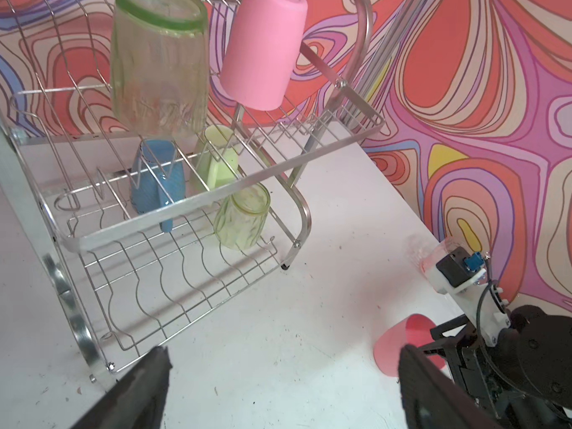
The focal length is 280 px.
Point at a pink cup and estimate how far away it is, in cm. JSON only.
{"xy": [260, 59], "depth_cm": 27.7}
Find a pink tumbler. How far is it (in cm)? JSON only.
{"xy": [411, 330], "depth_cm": 45.6}
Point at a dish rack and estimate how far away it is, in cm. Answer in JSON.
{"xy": [137, 279], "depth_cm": 43.8}
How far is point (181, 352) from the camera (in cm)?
40.2
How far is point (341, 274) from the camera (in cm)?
58.5
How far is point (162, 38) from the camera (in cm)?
19.5
